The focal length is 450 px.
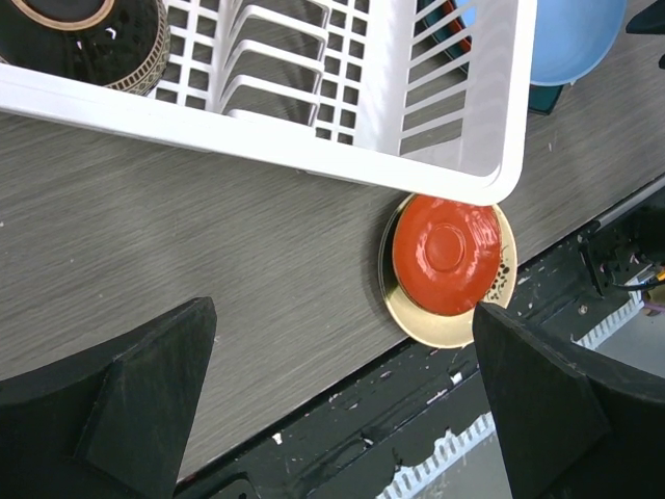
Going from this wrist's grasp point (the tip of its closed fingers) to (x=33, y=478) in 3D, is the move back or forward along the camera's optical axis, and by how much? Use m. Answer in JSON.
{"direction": "back", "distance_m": 0.083}

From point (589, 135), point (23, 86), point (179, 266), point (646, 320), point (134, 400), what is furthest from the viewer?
point (646, 320)

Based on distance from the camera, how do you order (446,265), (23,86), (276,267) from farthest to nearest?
(446,265)
(276,267)
(23,86)

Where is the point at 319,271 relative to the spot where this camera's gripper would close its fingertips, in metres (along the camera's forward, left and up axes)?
(0.227, 0.013, 0.000)

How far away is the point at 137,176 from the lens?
1.068ft

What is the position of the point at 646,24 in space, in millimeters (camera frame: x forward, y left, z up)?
(379, -276, 197)

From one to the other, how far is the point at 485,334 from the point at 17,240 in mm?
304

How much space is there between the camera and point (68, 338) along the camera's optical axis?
0.310 metres

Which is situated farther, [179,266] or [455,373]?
[455,373]

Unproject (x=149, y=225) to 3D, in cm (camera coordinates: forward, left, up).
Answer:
(32.8, 13.2, 1.8)

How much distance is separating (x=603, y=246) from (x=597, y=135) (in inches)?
5.05

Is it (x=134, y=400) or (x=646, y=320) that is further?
(x=646, y=320)

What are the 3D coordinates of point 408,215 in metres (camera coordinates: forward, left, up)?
(0.383, -0.066, 0.029)

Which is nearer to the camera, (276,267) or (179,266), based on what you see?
(179,266)

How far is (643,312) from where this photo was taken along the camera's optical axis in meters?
0.528

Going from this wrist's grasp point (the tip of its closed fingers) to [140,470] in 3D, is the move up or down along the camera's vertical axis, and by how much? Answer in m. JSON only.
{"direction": "down", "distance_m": 0.029}

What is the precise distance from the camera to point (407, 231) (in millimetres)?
384

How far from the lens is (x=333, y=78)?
36.8 cm

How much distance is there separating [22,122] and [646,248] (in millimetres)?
598

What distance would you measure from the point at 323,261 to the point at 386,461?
188 millimetres

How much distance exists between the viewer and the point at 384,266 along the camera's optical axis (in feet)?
1.247

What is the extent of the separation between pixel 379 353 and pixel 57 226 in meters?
0.268

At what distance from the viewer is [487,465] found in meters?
0.441

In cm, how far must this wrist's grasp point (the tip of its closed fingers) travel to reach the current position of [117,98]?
12.7

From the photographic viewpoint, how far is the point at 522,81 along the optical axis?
26.9cm

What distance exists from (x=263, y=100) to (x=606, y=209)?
40.8cm

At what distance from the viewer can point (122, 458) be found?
0.091 metres
